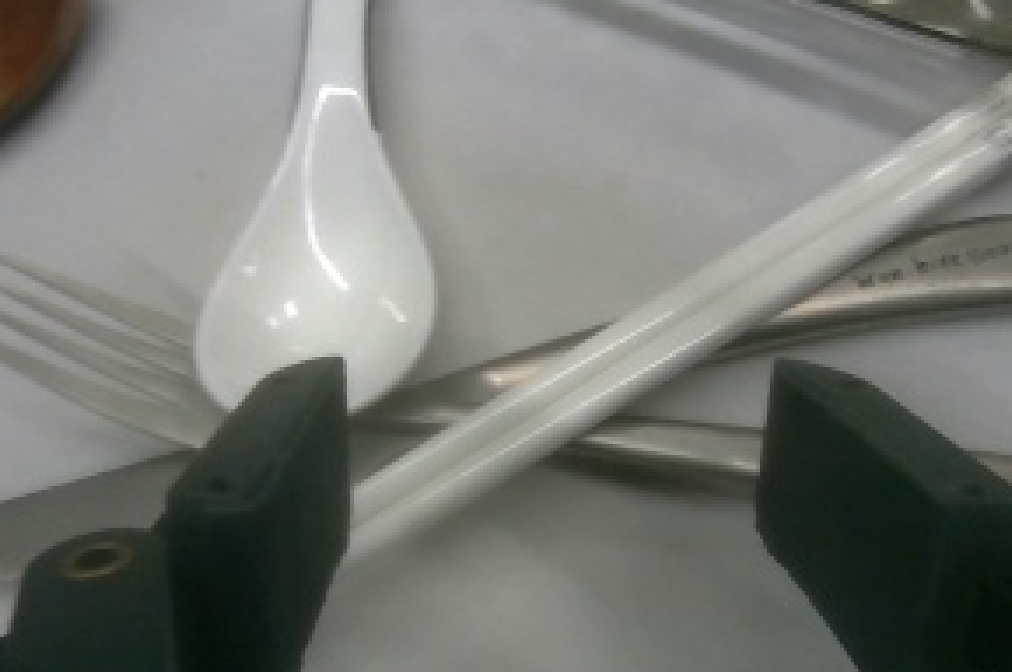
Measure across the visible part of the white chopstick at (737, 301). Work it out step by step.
Actual size ~ 1.2 cm
Edges: (714, 264), (751, 323)
Size in pixels = sqrt((751 - 714)**2 + (323 - 264)**2) = 70 px
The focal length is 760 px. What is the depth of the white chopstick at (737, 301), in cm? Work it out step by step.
Depth = focal length * actual size / size in pixels = 760 * 1.2 / 70 = 13.0 cm
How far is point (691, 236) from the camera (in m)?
0.148
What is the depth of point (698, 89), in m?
0.161
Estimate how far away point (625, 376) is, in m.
0.124
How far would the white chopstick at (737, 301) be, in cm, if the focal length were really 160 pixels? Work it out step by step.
Depth = focal length * actual size / size in pixels = 160 * 1.2 / 70 = 2.7 cm
